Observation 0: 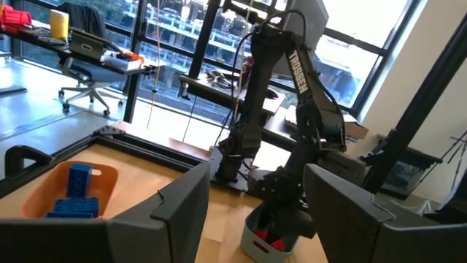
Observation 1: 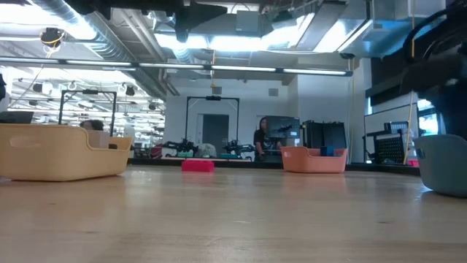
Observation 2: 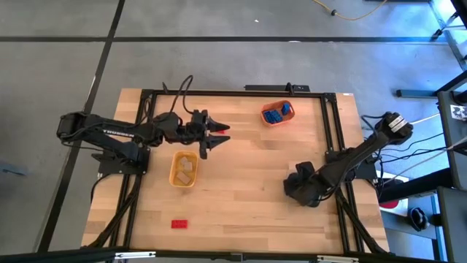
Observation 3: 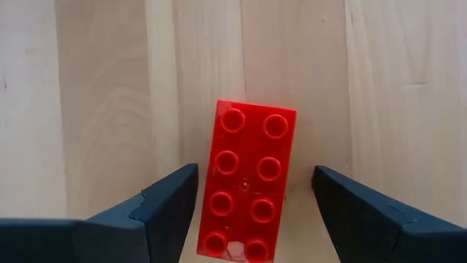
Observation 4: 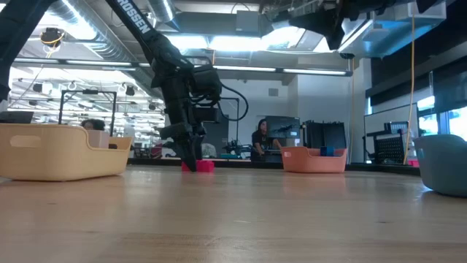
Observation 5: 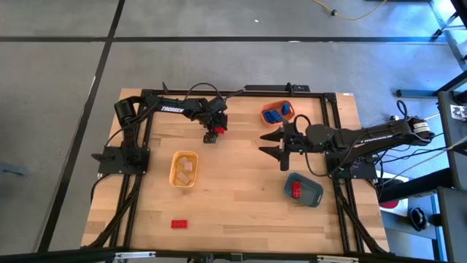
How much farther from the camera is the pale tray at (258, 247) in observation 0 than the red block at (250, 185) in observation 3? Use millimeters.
340
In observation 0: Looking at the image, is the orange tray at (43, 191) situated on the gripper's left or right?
left
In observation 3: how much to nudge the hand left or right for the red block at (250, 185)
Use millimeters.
4 left
